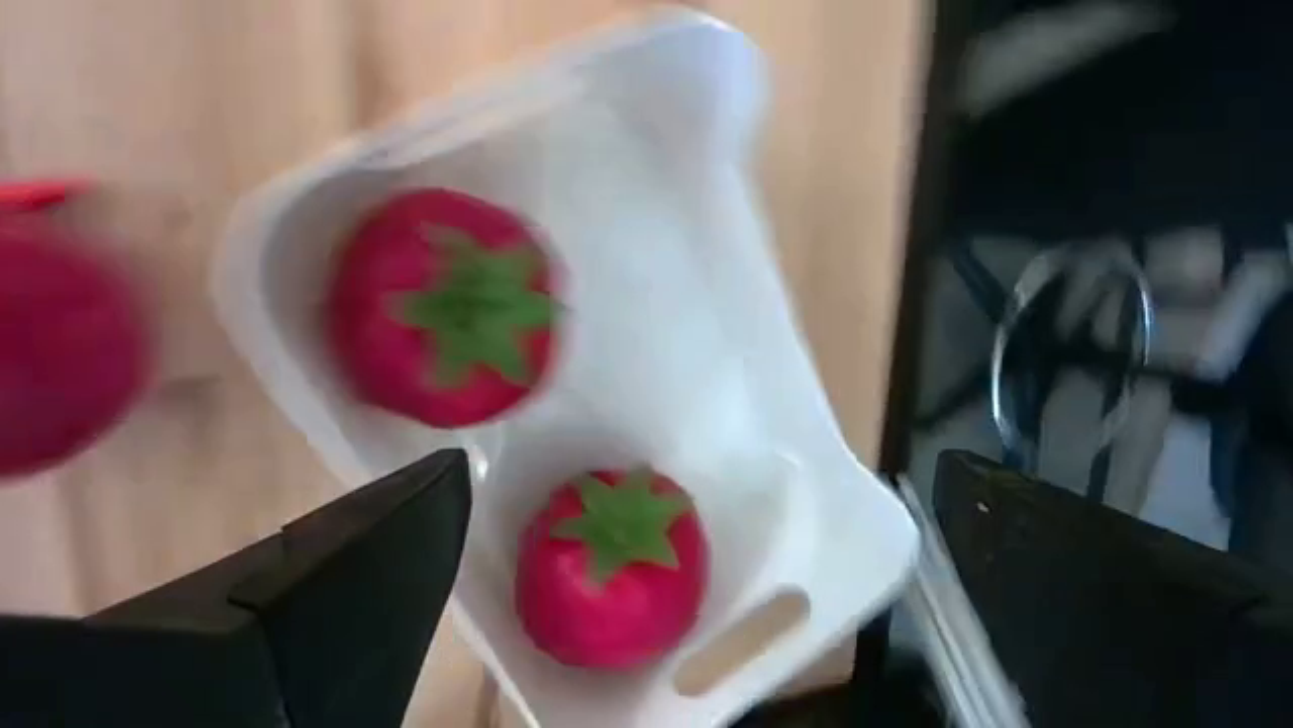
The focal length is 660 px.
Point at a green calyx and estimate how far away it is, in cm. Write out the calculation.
Pixel: (477, 312)
Opposite edges: (453, 386), (490, 252)
Span in pixels = √((490 − 453)² + (386 − 252)²) = 139 px
Physical span ≈ 3.6 cm
Depth = focal length × physical span / span in pixels = 660 × 3.6 / 139 = 17.1 cm
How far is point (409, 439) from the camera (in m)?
0.234
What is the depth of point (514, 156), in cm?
22.6
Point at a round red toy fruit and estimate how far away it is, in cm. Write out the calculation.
Pixel: (613, 569)
Opposite edges: (612, 472), (612, 668)
Span in pixels = 668 − 472 = 196 px
Physical span ≈ 6.3 cm
Depth = focal length × physical span / span in pixels = 660 × 6.3 / 196 = 21.2 cm
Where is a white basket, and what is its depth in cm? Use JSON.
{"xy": [599, 140], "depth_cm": 23.6}
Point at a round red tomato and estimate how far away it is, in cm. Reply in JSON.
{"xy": [73, 332], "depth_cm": 15.4}
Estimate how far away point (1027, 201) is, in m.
0.320
